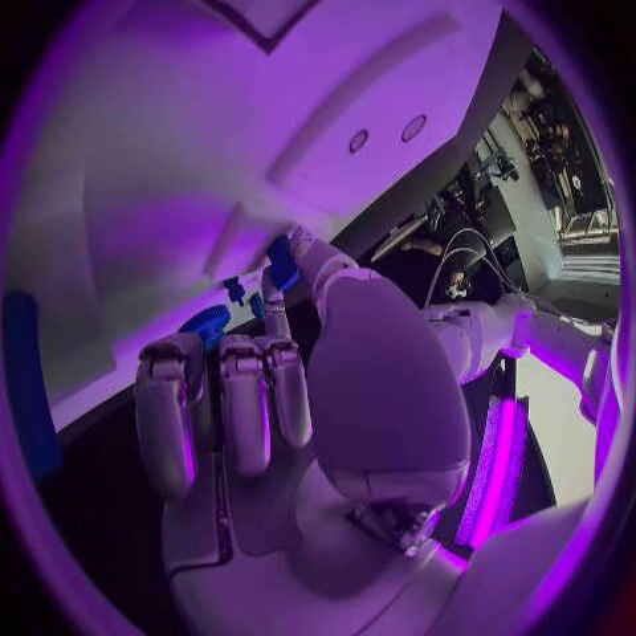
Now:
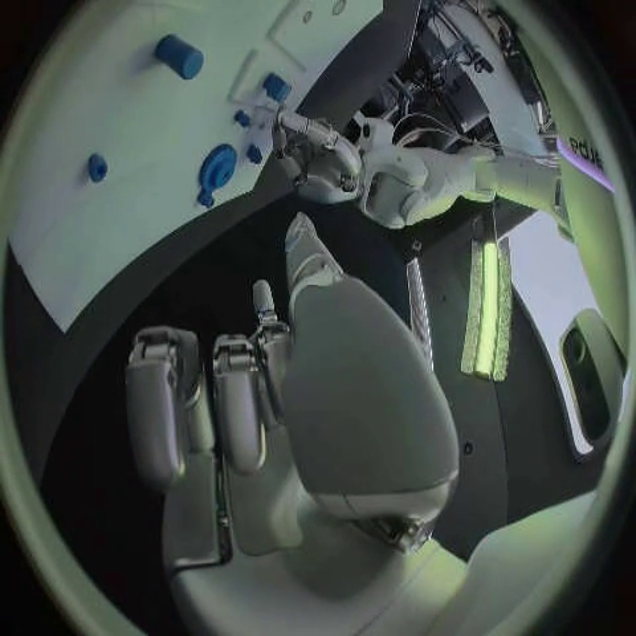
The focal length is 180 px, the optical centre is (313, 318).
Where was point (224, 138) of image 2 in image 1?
[208, 303]
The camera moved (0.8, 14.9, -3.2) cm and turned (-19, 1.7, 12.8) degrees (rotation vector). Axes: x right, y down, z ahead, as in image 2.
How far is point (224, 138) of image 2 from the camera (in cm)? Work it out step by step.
Same point in image 1: (208, 303)
Lens distortion: too large to triangulate
Estimated depth ≈ 16.9 cm
